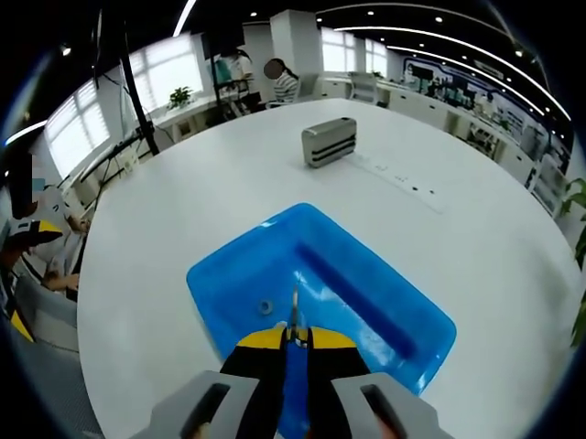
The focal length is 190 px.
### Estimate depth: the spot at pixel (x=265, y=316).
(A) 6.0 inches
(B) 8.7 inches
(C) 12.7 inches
A

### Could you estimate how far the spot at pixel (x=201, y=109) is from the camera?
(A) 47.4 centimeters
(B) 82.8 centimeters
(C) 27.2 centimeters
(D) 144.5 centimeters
D

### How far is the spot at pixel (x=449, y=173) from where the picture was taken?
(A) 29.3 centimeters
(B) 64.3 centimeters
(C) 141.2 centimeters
A

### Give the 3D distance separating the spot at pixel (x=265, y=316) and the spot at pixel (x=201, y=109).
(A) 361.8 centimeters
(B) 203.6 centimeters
B

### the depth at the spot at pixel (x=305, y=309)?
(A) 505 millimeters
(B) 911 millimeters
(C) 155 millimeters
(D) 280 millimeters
C

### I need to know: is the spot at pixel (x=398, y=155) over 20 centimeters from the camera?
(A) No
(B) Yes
B

